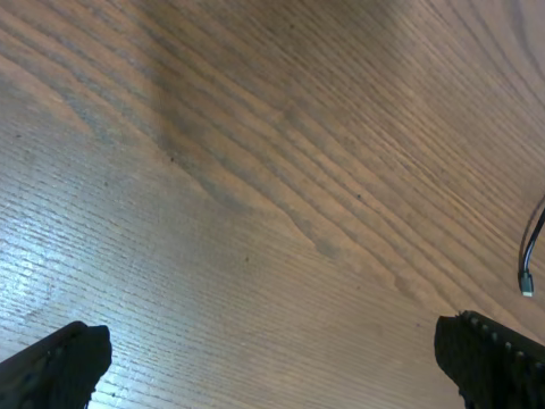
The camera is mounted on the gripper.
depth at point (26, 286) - 20.8 centimetres.
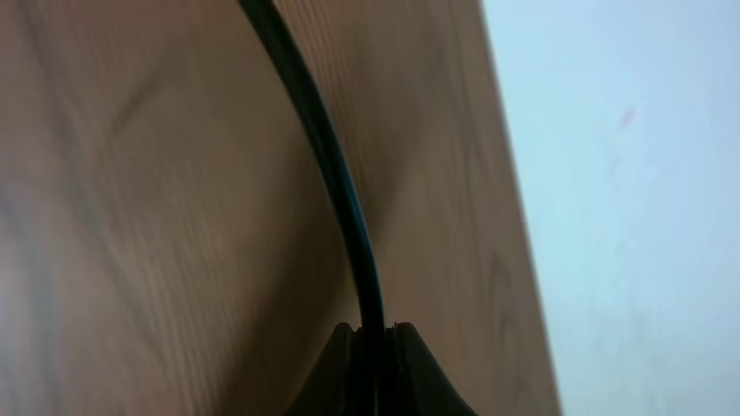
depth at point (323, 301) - 39.0 centimetres.
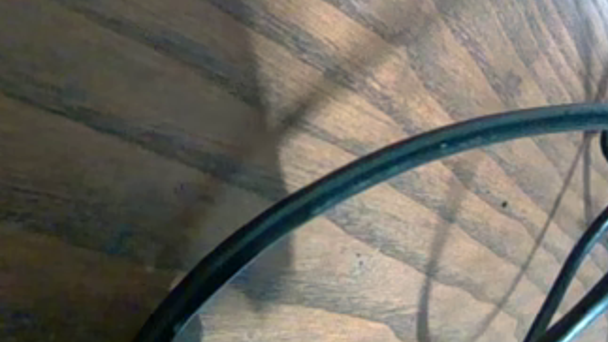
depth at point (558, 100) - 18.4 centimetres.
